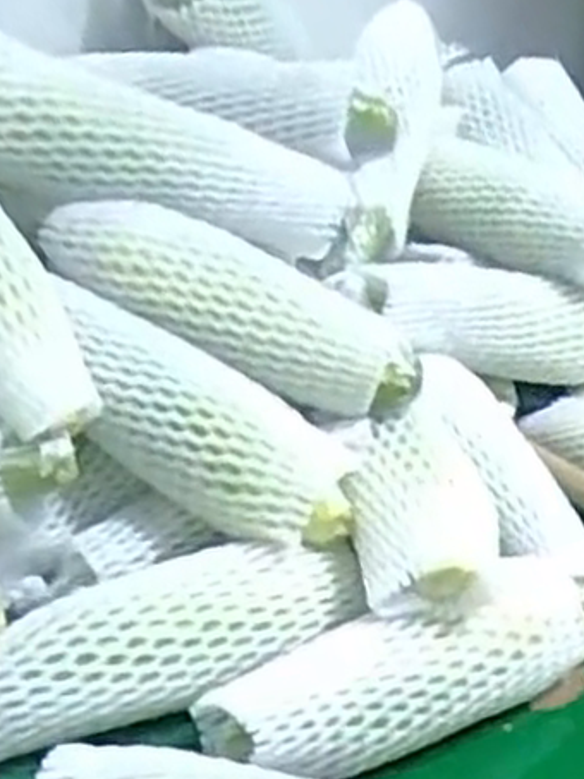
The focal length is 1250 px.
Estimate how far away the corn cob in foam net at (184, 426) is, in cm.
63.7
